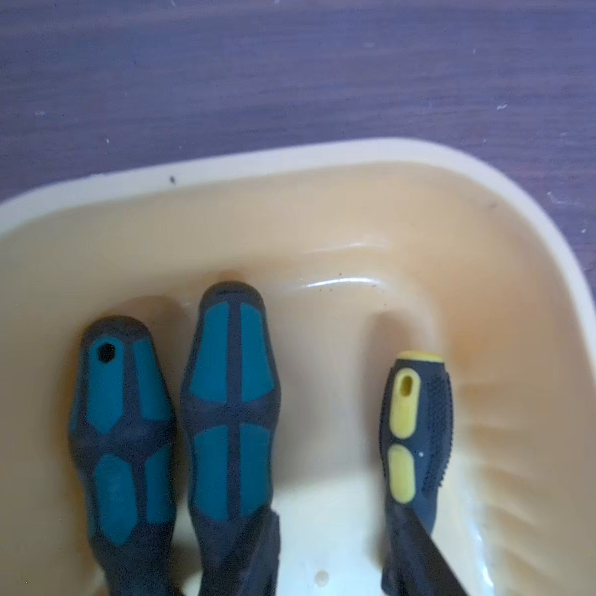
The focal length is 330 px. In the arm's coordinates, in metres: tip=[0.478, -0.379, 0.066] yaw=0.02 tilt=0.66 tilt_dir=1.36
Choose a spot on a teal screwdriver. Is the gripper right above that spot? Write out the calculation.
Teal screwdriver: at (122, 416)
Spot straight below the gripper: (316, 481)
Offset right in the image ~ -0.061 m
Offset up in the image ~ 0.025 m
Image right, in the arm's axes = (cos(yaw), sin(yaw)) = (cos(0.02), sin(0.02)) = (1.000, 0.020)
Image up, in the arm's axes = (-sin(yaw), cos(yaw)) = (-0.020, 1.000)
Move = offset right * image right + offset up * image up = -0.061 * (1.000, 0.020) + 0.025 * (-0.020, 1.000) = (-0.061, 0.024) m
New position = tip + move = (0.478, -0.379) + (-0.061, 0.024) = (0.417, -0.355) m
Length of the move = sqrt((-0.061)**2 + 0.024**2) = 0.066 m
Lined up (within 0.02 m)? 0.066 >= 0.02, so no
